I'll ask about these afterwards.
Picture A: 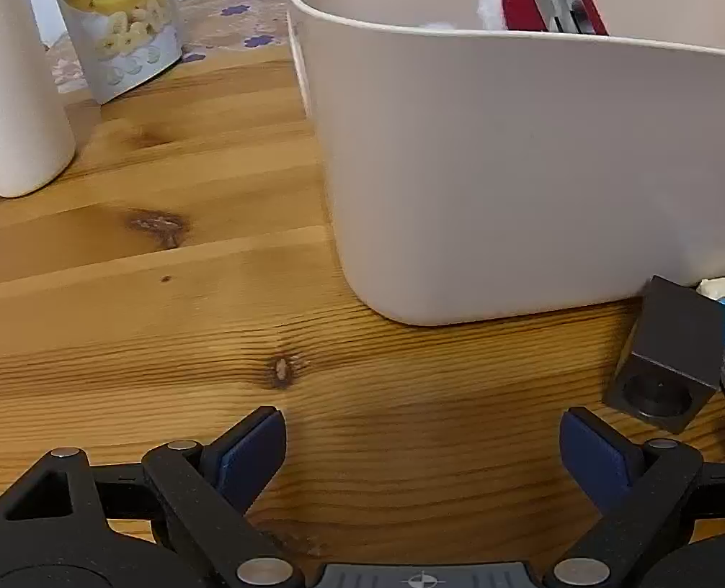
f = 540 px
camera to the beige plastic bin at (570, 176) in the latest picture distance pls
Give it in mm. 134 millimeters
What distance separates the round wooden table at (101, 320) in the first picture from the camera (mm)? 215 millimeters
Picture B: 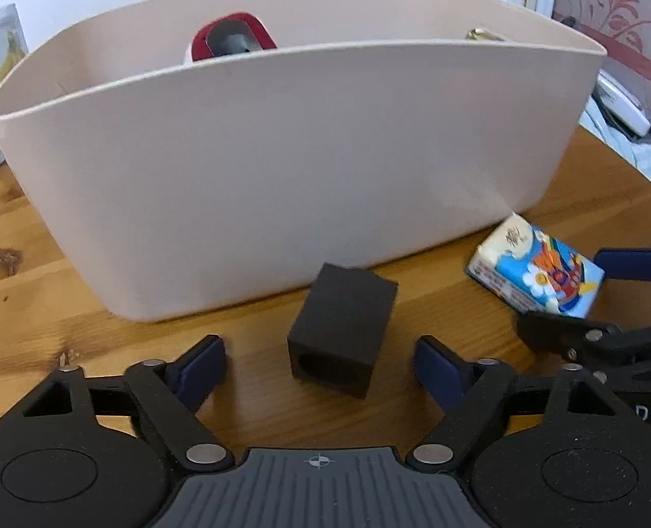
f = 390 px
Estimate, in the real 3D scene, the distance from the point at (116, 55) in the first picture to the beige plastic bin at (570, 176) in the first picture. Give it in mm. 347 millimeters
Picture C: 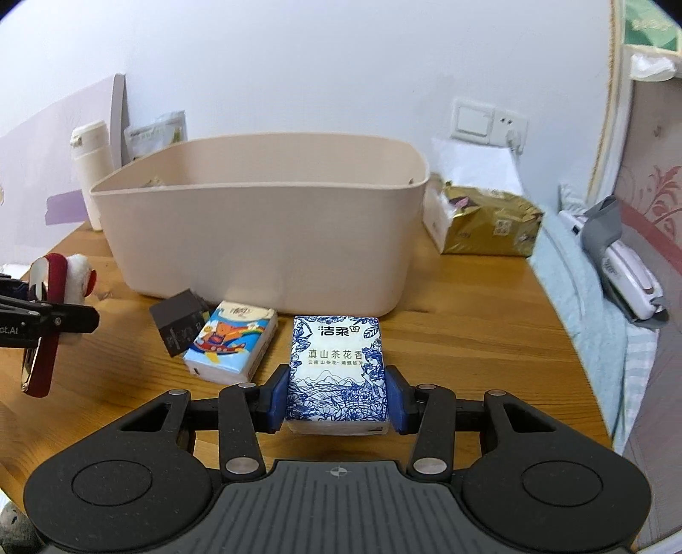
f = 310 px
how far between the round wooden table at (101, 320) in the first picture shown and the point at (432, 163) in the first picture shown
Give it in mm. 162 millimeters
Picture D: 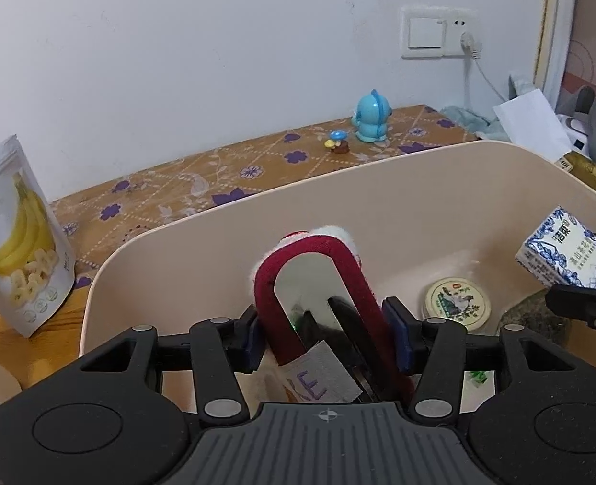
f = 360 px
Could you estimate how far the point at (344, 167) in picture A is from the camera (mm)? 147 millimeters
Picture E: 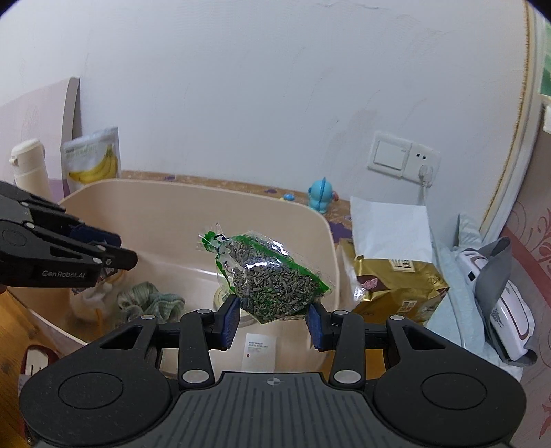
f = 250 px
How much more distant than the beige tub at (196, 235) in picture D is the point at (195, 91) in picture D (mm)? 241 millimeters
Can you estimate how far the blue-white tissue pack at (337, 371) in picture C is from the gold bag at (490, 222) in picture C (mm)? 288 millimeters
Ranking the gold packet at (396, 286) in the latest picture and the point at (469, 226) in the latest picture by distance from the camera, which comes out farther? The point at (469, 226) in the latest picture
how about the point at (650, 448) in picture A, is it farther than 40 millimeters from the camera Yes
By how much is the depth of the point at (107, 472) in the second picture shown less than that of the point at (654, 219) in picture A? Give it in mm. 100 millimeters
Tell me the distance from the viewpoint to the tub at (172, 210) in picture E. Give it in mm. 294 millimeters
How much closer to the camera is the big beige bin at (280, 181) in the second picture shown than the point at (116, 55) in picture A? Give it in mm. 219 millimeters
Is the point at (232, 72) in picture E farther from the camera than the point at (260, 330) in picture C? Yes
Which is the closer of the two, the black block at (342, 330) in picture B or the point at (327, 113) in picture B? The point at (327, 113) in picture B
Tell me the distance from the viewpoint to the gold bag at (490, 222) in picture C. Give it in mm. 328 millimeters
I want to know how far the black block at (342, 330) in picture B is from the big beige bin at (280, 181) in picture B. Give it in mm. 57 millimeters
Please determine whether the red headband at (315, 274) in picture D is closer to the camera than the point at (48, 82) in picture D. Yes
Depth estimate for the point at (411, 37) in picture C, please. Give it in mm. 463 millimeters
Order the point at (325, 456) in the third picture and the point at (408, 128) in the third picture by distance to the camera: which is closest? The point at (325, 456) in the third picture
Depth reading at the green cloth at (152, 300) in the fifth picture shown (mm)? 256 millimeters
